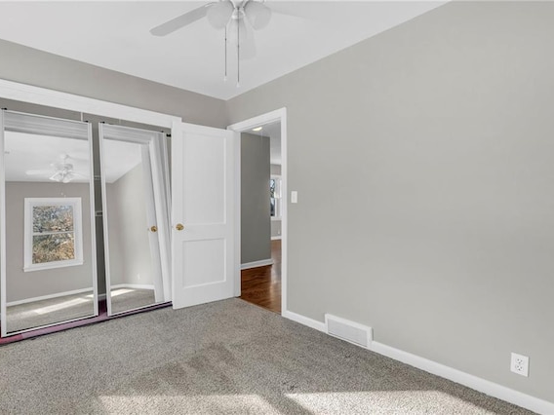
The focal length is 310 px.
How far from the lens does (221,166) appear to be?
379cm

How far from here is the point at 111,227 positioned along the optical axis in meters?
3.22

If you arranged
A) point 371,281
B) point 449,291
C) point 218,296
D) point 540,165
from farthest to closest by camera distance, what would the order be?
point 218,296 → point 371,281 → point 449,291 → point 540,165

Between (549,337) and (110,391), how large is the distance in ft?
8.54

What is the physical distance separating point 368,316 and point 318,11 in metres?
2.38

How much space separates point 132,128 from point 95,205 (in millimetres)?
907

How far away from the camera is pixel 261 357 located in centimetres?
237

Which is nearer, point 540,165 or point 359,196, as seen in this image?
point 540,165

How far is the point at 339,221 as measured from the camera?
2728 millimetres

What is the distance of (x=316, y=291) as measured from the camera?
295cm

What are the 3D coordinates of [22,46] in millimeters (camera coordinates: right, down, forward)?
(-2223, -1414, 2730)

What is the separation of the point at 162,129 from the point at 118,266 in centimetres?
159

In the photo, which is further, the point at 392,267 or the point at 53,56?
the point at 53,56

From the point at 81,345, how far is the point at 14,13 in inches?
103

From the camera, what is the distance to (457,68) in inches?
79.7

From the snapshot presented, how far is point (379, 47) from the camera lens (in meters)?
2.45

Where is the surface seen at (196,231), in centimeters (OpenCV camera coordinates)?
(-93, 28, 359)

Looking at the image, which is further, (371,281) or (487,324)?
(371,281)

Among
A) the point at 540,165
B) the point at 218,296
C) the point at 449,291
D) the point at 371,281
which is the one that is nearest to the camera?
the point at 540,165

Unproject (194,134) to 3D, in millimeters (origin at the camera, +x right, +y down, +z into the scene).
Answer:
(-955, -844, 3586)

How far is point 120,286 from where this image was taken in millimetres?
3260

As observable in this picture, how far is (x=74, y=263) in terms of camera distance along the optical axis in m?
3.04

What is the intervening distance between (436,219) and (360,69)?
139cm
